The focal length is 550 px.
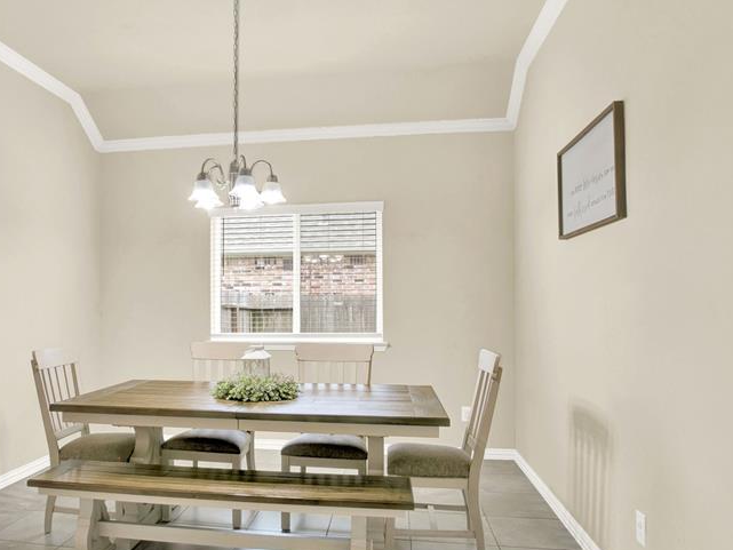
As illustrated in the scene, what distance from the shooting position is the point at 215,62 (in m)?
3.77

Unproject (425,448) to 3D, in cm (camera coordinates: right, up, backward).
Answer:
(28, -86, -274)

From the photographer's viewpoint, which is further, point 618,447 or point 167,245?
point 167,245

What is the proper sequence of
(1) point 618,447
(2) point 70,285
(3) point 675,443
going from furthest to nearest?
(2) point 70,285 → (1) point 618,447 → (3) point 675,443

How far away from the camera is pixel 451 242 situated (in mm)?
4518

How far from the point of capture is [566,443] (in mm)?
3142

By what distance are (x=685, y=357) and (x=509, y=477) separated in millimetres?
2330

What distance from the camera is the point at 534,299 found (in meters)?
3.89

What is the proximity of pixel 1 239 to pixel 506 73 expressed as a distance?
11.8 feet

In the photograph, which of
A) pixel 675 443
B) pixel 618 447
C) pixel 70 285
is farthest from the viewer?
pixel 70 285

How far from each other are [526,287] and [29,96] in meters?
3.74

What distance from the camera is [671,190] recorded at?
2.07 meters

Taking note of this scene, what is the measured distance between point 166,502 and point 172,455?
83 centimetres

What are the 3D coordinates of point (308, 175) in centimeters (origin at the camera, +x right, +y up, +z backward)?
(-50, 80, -458)

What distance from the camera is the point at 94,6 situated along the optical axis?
9.89 ft

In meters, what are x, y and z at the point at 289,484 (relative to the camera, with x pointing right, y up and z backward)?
(-0.34, -0.92, -2.36)

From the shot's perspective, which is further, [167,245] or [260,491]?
[167,245]

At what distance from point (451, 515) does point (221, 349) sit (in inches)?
69.4

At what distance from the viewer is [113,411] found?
2449mm

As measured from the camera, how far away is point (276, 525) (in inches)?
115

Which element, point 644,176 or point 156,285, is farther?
point 156,285

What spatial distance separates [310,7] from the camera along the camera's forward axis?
3.19 meters

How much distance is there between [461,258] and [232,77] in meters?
2.20
